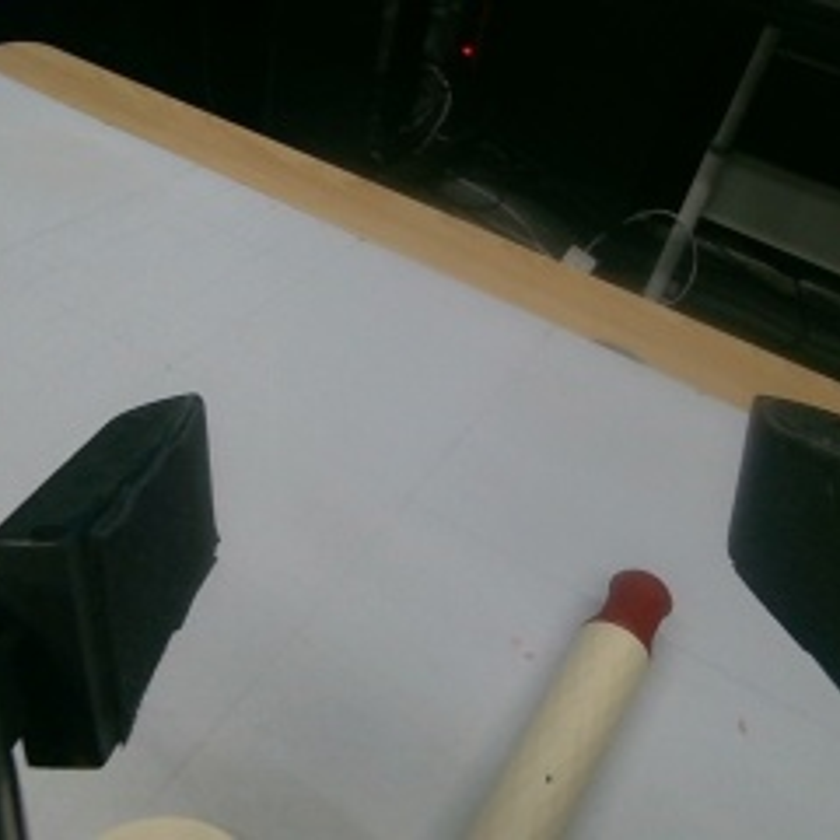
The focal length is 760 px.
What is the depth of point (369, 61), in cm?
160.8
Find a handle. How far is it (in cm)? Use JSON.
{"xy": [572, 712], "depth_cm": 22.6}
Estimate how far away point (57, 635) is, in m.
0.065
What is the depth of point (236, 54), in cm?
139.8
